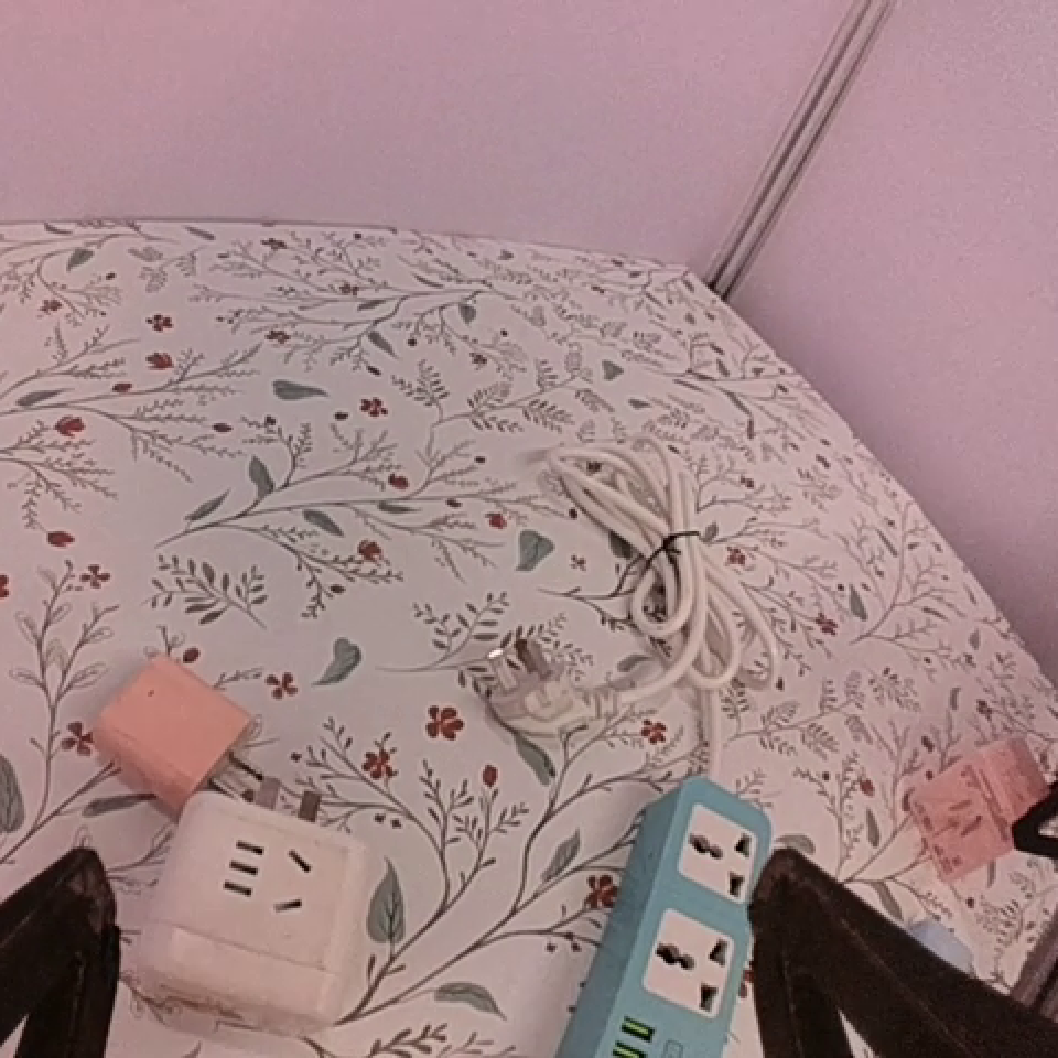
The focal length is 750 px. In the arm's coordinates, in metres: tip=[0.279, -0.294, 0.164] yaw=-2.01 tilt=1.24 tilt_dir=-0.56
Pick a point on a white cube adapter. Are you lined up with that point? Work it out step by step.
White cube adapter: pixel (263, 904)
Where the gripper would land, going straight down: (296, 1003)
Offset right in the image ≈ -0.011 m
Offset up in the image ≈ 0.027 m
Image right, in the arm's axes = (cos(yaw), sin(yaw)) = (cos(-2.01), sin(-2.01)) = (-0.425, -0.905)
Image up, in the arm's axes = (-sin(yaw), cos(yaw)) = (0.905, -0.425)
Move = offset right × image right + offset up × image up = -0.011 × (-0.425, -0.905) + 0.027 × (0.905, -0.425) = (0.029, -0.002) m
Target = tip + move = (0.279, -0.294) + (0.029, -0.002) = (0.308, -0.296) m
Length of the move = √(0.029² + (-0.002)²) = 0.029 m
Lined up (within 0.02 m)? 0.029 ≥ 0.02, so no
